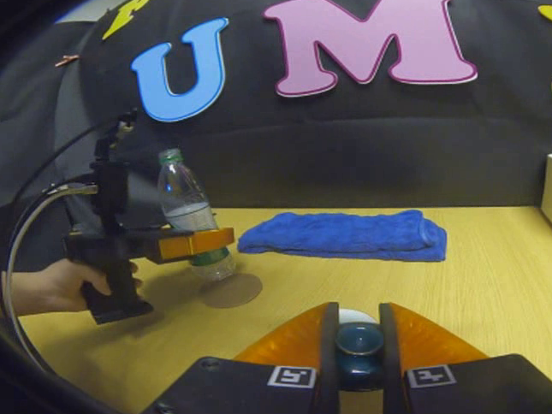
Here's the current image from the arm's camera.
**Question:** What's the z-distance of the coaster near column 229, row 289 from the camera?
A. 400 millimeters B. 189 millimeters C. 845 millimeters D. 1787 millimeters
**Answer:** A

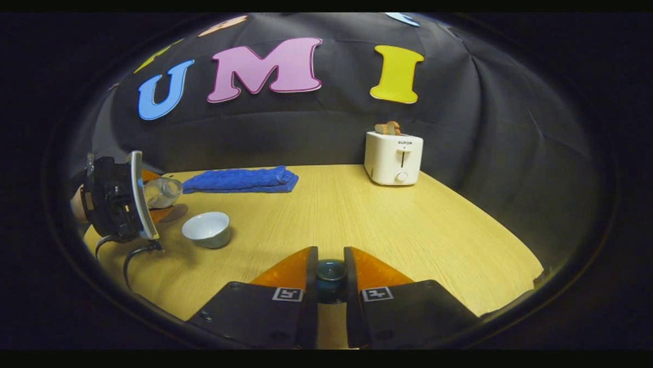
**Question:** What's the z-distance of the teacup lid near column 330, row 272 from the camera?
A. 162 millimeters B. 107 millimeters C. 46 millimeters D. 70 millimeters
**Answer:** B

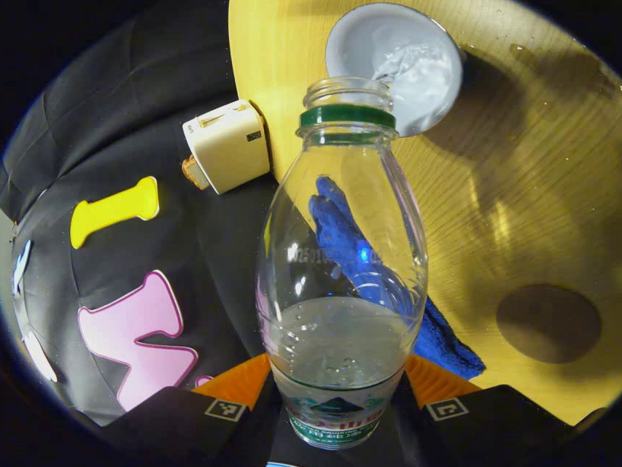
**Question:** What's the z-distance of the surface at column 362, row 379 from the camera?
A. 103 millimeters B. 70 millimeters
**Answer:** B

